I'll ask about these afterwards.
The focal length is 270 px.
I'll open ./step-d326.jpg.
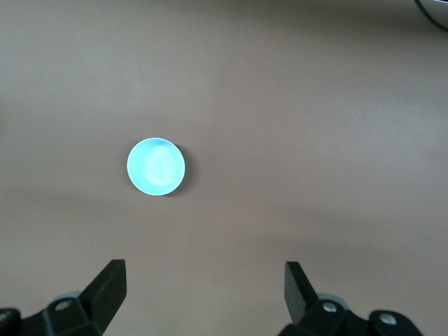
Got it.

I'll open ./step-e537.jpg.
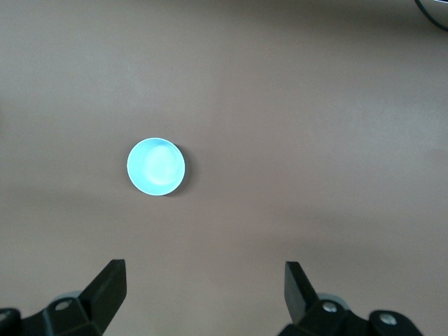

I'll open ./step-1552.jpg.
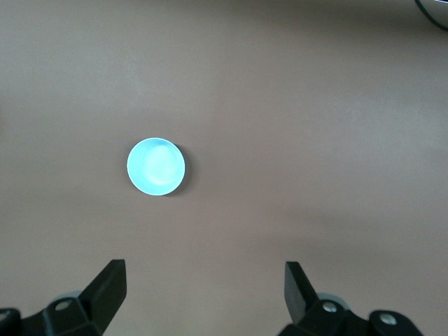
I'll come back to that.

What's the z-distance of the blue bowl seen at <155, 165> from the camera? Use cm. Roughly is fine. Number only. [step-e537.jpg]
60
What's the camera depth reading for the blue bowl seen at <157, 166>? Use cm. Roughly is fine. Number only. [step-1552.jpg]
60
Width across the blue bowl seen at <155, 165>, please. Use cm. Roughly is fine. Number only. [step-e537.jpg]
12
